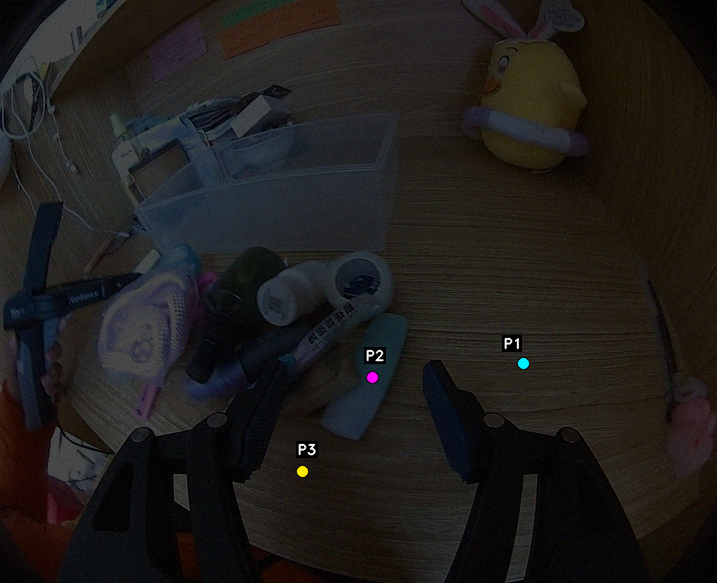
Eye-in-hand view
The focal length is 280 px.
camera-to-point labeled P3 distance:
0.117 m.
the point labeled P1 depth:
0.131 m.
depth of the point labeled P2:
0.132 m.
